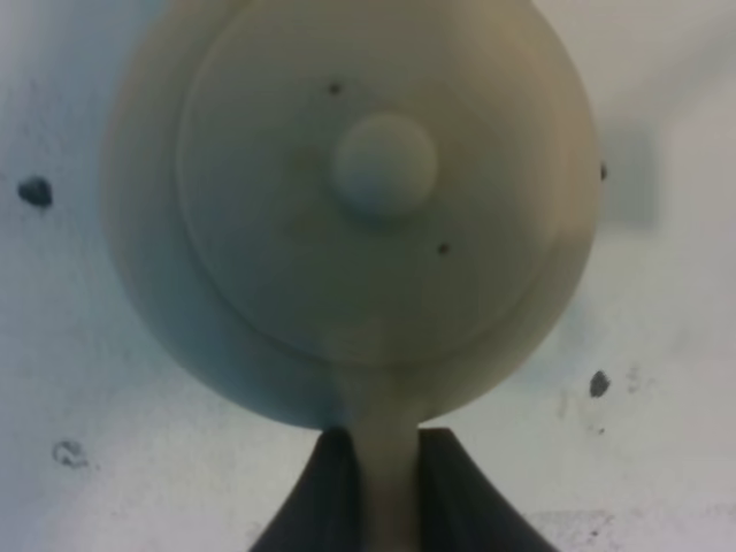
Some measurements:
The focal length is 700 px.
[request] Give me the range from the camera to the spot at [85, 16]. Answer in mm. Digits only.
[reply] 167
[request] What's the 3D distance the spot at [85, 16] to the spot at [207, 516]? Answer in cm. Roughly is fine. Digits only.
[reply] 13
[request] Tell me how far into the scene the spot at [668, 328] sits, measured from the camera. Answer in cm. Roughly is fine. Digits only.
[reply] 19
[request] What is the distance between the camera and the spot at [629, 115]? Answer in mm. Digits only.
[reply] 183
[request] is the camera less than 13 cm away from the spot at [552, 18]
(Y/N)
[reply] N
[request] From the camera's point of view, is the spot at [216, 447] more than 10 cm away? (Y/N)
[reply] Y
